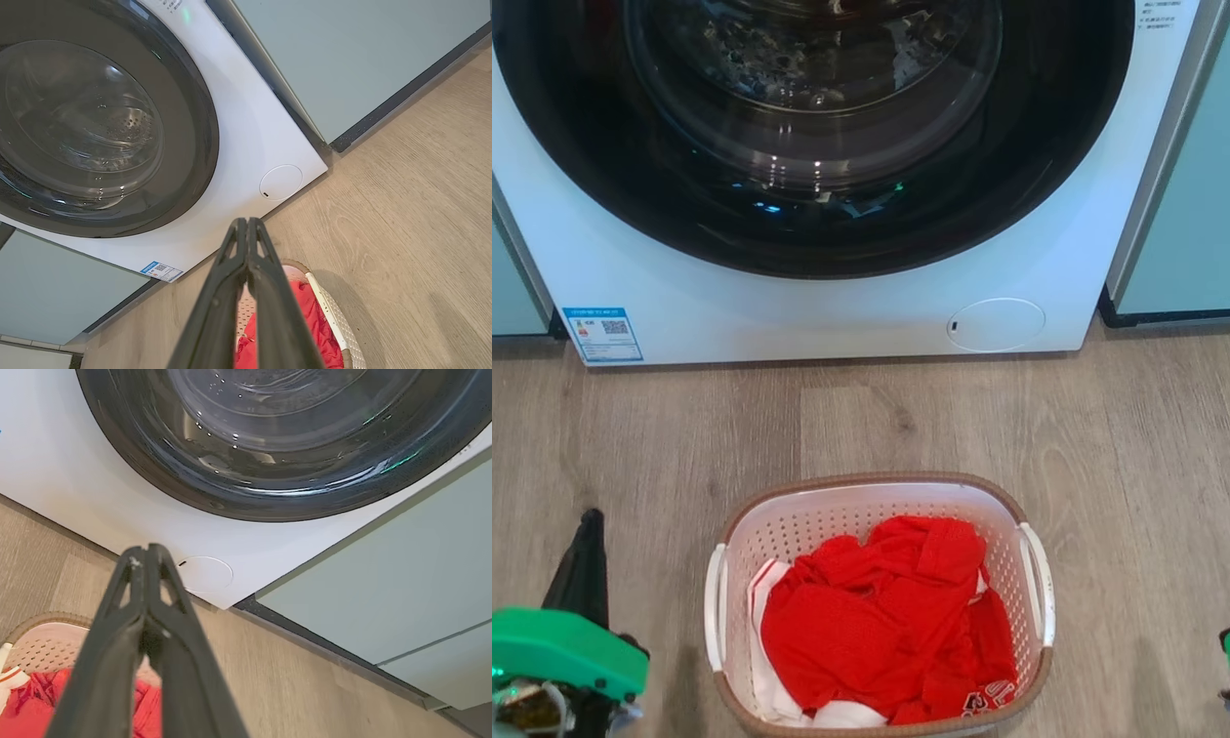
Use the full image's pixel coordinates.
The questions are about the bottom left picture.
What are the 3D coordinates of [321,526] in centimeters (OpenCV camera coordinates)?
(11.6, -4.4, 65.1)

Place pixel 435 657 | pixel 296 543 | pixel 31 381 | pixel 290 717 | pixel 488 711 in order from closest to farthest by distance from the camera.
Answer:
1. pixel 31 381
2. pixel 296 543
3. pixel 290 717
4. pixel 435 657
5. pixel 488 711

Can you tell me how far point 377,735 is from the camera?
1.066 metres

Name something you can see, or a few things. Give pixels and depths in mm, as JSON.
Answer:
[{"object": "washing machine", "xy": [47, 455], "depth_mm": 504}, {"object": "laundry basket", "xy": [47, 619], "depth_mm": 400}, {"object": "red garment", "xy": [24, 731], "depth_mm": 397}]

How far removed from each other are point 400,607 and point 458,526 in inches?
9.34

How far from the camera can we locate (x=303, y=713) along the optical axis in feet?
2.961

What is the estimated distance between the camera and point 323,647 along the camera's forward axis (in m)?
1.108

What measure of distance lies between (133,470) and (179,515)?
11.1 cm

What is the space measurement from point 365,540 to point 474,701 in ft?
2.781

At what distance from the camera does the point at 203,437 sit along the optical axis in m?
0.493

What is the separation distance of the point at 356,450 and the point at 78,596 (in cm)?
46.7

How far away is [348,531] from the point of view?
666 millimetres

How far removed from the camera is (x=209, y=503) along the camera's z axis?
0.544m

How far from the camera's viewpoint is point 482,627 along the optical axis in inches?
38.20

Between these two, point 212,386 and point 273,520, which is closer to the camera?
point 212,386

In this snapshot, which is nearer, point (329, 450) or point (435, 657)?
point (329, 450)

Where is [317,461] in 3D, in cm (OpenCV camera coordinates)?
(9.3, -12.2, 53.4)

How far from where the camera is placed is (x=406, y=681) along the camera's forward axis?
1.165 m
